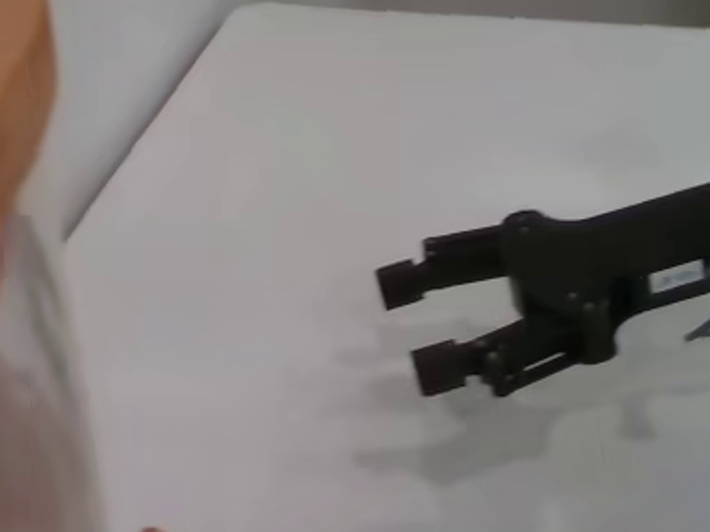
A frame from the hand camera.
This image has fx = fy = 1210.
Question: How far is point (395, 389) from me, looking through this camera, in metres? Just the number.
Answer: 0.524

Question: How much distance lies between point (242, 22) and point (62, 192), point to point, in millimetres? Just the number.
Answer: 258

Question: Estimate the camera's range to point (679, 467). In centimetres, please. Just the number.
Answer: 48.8

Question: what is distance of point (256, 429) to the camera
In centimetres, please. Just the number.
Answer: 50.5

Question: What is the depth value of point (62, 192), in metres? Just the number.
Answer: 0.619

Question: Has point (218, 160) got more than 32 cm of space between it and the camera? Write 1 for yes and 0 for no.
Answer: 1

